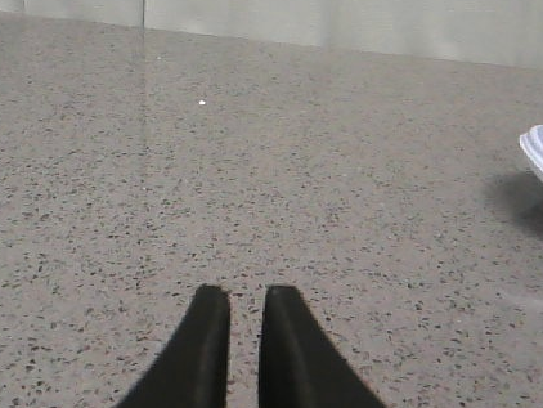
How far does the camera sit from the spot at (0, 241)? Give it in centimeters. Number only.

27.8

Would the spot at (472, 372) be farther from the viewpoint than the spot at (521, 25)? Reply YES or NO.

NO

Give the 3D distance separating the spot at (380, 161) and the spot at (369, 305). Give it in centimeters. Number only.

14.5

